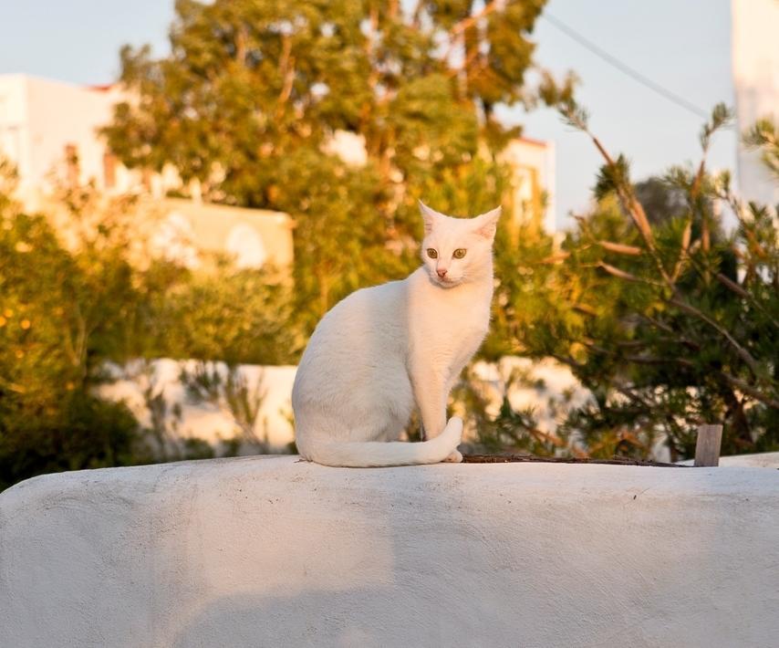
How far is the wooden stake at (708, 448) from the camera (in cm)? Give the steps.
Edge pixels: (711, 424), (706, 467)
True size ≈ 11.9 cm
Size in pixels = √((711 - 706)² + (467 - 424)²) = 43 px
Focal length ≈ 1060 px
Distance = focal length × true size / size in pixels = 1060 × 11.9 / 43 = 293.3 cm
